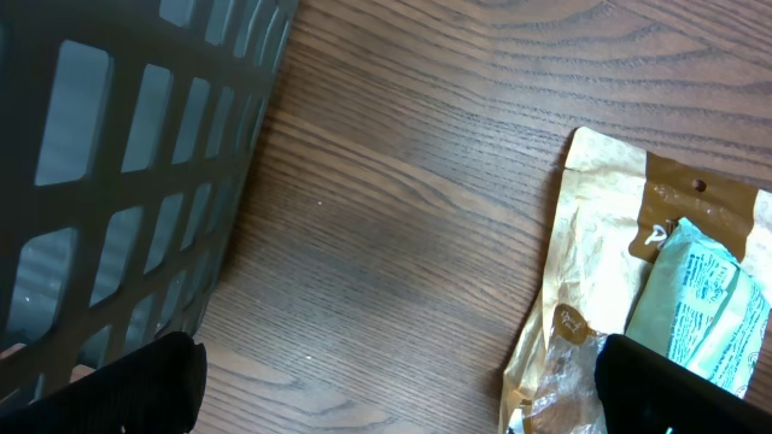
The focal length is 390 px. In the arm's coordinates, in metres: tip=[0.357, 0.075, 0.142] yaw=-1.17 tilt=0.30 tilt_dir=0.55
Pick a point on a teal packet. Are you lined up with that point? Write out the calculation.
Teal packet: pixel (701, 314)
Where the gripper would land: (397, 232)
Offset right in the image ≈ 0.154 m
Offset up in the image ≈ -0.027 m
Image right, in the arm's axes = (cos(yaw), sin(yaw)) = (cos(-1.17), sin(-1.17)) = (0.390, -0.921)
Image up, in the arm's axes = (-sin(yaw), cos(yaw)) = (0.921, 0.390)
Move = offset right × image right + offset up × image up = 0.154 × (0.390, -0.921) + (-0.027) × (0.921, 0.390) = (0.035, -0.152) m
Goal = tip + move = (0.357, 0.075) + (0.035, -0.152) = (0.392, -0.077) m
Length of the move = √(0.035² + (-0.152)²) = 0.156 m
Lined up (within 0.02 m)? 0.156 ≥ 0.02, so no
